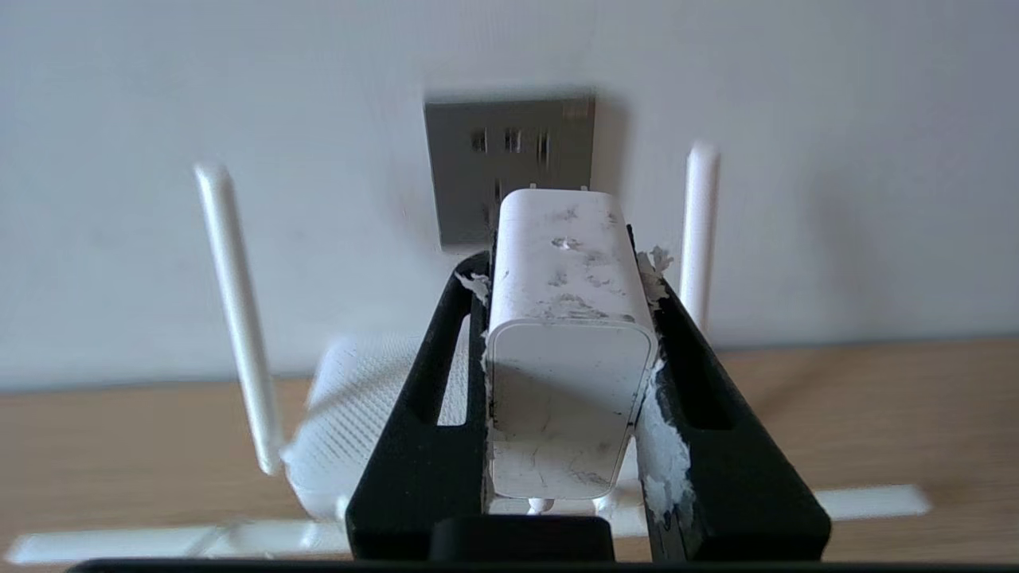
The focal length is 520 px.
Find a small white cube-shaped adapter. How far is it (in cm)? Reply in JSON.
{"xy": [571, 355], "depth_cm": 8.7}
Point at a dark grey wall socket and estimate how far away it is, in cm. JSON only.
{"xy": [507, 146], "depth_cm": 26.9}
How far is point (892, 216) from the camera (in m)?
0.353
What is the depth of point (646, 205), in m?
0.314
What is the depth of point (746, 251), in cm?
35.9
